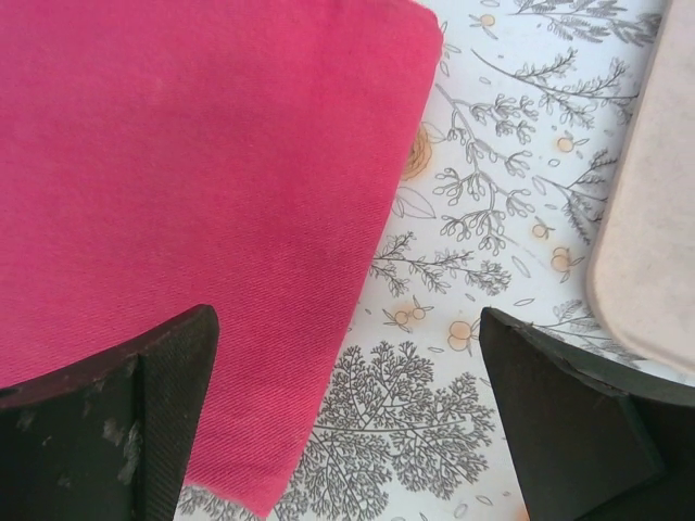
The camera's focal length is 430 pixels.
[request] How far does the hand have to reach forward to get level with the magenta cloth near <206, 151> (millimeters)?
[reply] 73 millimeters.
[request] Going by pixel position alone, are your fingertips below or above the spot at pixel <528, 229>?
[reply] Below.
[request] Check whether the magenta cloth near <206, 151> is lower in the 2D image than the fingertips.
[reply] No.
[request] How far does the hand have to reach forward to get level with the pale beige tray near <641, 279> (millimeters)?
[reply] 55 millimeters.
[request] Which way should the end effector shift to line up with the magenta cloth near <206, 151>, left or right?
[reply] Left.
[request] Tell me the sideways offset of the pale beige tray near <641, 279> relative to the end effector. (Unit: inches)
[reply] Right by 6.1 inches.
